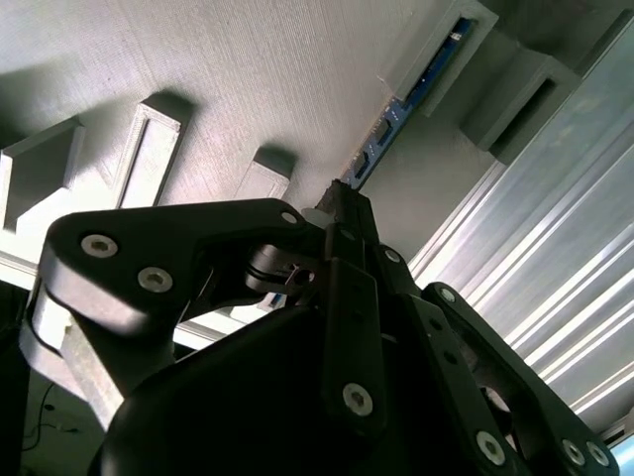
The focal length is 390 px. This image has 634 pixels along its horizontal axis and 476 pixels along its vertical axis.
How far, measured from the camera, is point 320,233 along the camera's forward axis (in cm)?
12.8

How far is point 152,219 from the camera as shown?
89mm

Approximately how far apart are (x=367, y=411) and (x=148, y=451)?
34 millimetres

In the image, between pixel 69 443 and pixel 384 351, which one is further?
pixel 69 443

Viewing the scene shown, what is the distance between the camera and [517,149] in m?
0.137

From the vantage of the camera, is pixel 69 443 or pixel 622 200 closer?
pixel 622 200

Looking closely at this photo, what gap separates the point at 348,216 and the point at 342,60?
6.0 cm

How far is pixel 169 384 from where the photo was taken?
0.061 metres

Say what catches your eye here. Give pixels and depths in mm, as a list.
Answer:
- grey holder plate (248,80): 151 mm

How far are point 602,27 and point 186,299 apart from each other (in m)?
0.171

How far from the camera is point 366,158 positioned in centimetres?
15.7

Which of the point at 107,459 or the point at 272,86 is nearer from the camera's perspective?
the point at 107,459

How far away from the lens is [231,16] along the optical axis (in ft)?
0.455

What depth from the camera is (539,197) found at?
18.0 centimetres

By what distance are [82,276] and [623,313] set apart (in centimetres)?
26.0

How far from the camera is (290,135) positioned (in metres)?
0.162

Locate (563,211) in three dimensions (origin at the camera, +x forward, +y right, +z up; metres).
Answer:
(0.183, 0.116, 0.011)

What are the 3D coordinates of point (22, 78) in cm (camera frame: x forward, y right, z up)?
(15.3, -11.6, 6.2)
